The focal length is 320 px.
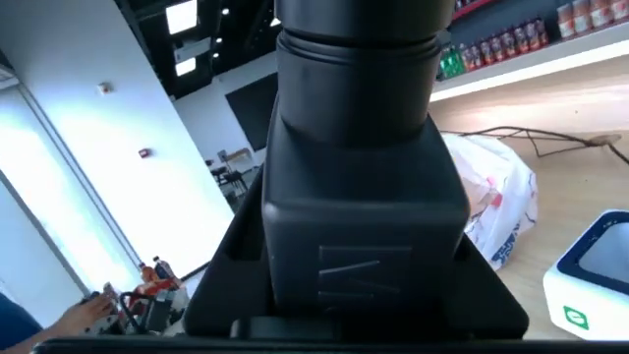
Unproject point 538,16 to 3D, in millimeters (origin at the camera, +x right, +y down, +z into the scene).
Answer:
(1380, -986, 1920)

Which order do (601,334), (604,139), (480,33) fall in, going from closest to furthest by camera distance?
(601,334) < (604,139) < (480,33)

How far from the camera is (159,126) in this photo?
3.258 meters

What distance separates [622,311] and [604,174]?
0.336 meters

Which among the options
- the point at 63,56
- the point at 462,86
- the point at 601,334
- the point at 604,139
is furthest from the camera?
the point at 63,56

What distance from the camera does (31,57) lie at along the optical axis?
286.3 centimetres

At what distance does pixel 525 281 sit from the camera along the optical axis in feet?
1.224

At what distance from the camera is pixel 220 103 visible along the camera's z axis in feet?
16.275

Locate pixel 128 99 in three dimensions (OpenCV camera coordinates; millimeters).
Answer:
(-1834, -774, 3155)

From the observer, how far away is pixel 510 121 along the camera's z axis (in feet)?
2.479

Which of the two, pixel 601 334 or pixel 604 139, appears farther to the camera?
pixel 604 139

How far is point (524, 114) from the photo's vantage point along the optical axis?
71.7 centimetres

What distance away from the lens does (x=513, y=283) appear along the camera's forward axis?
37.9 centimetres

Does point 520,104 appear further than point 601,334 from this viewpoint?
Yes

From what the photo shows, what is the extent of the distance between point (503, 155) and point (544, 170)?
16.1 cm

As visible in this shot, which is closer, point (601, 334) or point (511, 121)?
point (601, 334)

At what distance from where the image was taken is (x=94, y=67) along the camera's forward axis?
119.26 inches

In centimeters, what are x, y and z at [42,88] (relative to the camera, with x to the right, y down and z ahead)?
(-247.6, -81.4, 289.9)

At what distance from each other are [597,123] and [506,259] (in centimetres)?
40.5

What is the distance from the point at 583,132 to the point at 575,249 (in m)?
0.459

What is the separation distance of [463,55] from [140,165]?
3.059m

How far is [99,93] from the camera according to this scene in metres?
3.072

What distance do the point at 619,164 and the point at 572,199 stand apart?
10.5 centimetres
